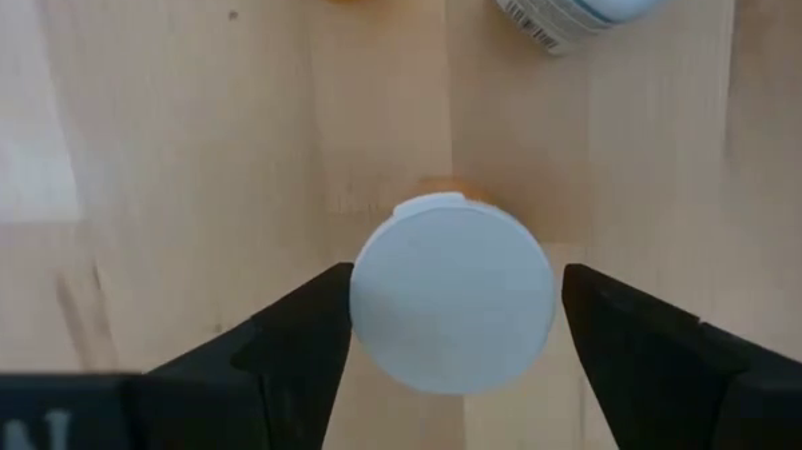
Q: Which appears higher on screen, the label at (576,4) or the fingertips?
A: In the photo, the label at (576,4) appears higher than the fingertips.
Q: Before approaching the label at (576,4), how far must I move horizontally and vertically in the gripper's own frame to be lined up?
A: The in-plane displacement from the gripper axis to the label at (576,4) amounts to 1.0 in to the right and 2.6 in up.
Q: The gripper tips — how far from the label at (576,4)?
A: The Euclidean distance from the gripper fingertips to the label at (576,4) is 2.8 in.
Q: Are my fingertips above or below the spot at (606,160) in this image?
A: In the image, the fingertips are below the spot at (606,160).
